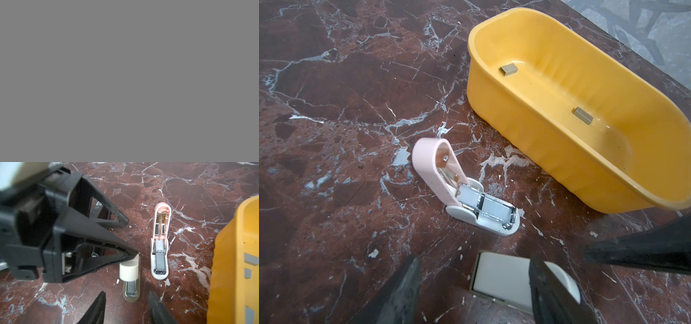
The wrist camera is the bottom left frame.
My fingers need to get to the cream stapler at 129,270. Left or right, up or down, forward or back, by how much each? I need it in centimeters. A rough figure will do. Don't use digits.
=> zero centimetres right, two centimetres up, one centimetre forward
